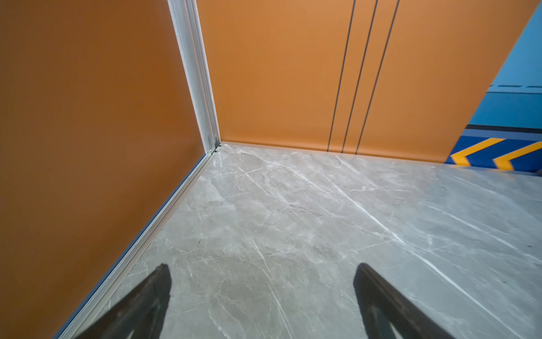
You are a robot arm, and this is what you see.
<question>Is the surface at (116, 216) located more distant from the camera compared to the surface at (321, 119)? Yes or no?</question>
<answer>no</answer>
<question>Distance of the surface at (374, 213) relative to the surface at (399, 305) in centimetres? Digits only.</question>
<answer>30.4</answer>
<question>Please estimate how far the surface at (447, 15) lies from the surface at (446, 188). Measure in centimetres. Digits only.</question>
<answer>29.2</answer>
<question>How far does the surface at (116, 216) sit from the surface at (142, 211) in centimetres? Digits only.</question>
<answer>5.2</answer>
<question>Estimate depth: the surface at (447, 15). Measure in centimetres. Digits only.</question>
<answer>32.7</answer>
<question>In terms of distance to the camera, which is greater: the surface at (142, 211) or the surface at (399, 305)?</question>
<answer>surface at (142, 211)</answer>
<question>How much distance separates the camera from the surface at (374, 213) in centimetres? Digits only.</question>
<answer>33.5</answer>
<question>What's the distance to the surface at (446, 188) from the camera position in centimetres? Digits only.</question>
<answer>37.3</answer>
